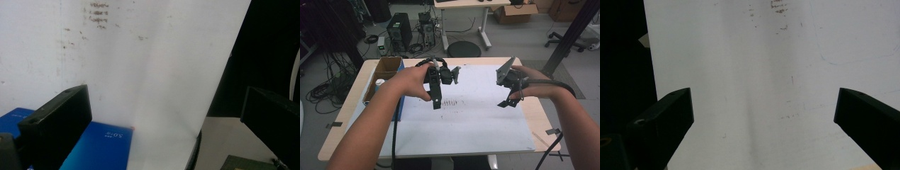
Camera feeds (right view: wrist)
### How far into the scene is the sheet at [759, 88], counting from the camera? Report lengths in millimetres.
276

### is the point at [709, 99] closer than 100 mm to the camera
No

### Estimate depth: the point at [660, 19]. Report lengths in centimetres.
26.8

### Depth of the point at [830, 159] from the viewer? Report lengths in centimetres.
27.8

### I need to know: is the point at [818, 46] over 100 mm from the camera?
Yes

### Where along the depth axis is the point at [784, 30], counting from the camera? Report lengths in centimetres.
28.7

